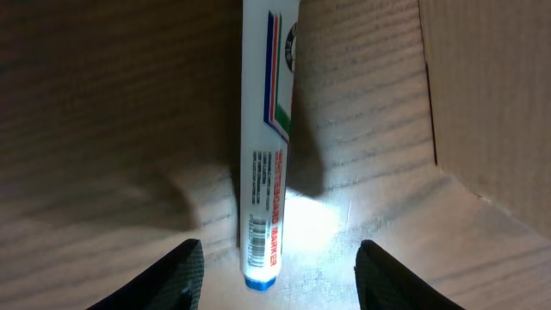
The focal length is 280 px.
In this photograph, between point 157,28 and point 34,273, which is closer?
point 157,28

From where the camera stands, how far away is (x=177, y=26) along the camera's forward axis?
7.9cm

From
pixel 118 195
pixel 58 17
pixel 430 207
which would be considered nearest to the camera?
pixel 58 17

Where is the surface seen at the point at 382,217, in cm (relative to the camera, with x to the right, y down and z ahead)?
(4.6, 2.7, 12.2)

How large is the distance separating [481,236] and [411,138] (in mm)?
77

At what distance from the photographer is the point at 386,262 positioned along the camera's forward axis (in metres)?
0.076

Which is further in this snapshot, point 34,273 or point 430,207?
point 430,207

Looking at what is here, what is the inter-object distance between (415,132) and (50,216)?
0.438ft

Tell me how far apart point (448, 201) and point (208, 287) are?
11.2 cm

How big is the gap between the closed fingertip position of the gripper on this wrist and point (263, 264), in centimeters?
0.7

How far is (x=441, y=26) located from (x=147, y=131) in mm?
97

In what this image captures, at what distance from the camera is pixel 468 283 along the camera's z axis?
15.3 cm

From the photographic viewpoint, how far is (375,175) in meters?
0.112

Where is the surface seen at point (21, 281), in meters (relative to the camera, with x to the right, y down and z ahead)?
(-0.092, 0.045, 0.099)

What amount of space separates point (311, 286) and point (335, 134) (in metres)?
0.074

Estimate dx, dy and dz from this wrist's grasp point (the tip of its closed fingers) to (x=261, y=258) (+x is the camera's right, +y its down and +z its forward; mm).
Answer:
(-5, 2, 2)

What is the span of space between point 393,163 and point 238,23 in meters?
0.078

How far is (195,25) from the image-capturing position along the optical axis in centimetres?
7.9

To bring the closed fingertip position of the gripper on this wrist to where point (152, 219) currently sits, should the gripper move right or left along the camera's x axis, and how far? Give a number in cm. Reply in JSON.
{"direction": "left", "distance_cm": 4.4}

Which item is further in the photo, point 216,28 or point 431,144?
point 431,144

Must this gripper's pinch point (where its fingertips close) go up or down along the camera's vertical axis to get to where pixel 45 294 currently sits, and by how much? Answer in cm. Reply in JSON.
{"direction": "down", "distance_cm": 1.8}

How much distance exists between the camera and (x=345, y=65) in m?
0.093

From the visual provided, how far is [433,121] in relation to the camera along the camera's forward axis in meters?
0.106

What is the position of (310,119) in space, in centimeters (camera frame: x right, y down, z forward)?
(1.1, -1.3, 9.7)

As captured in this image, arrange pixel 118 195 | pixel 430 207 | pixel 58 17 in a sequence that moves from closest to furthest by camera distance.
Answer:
pixel 58 17 → pixel 118 195 → pixel 430 207

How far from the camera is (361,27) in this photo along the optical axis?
89 mm

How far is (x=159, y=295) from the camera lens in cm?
6.4
